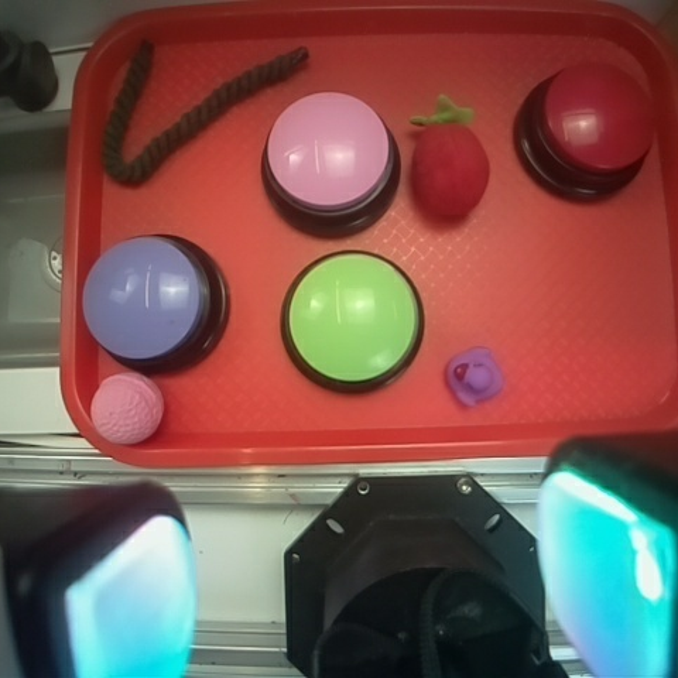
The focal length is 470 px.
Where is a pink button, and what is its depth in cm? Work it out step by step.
Pixel: (331, 157)
Opposite edges: (277, 119), (380, 191)
Size in pixels = √((380 - 277)² + (191 - 119)²) = 126 px
Physical size ≈ 7.4 cm
Distance from the camera = focal length · physical size / size in pixels = 470 · 7.4 / 126 = 27.6 cm
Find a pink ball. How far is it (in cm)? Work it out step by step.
Pixel: (127, 407)
Opposite edges: (91, 408), (164, 408)
Size in pixels = 164 - 91 = 73 px
Physical size ≈ 3.9 cm
Distance from the camera = focal length · physical size / size in pixels = 470 · 3.9 / 73 = 25.1 cm
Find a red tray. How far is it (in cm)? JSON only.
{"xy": [675, 212], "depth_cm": 29.9}
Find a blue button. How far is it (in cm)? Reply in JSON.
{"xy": [153, 297], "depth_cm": 25.3}
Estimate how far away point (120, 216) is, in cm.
29.7
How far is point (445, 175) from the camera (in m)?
0.270
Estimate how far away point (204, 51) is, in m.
0.308
